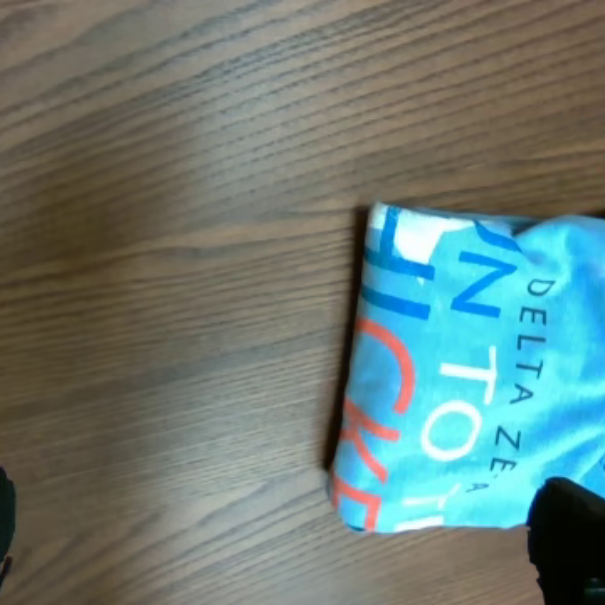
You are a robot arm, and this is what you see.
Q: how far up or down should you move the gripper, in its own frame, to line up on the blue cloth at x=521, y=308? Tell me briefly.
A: You'd move 5.6 centimetres down.
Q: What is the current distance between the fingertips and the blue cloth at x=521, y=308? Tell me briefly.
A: Looks like 23.4 centimetres.
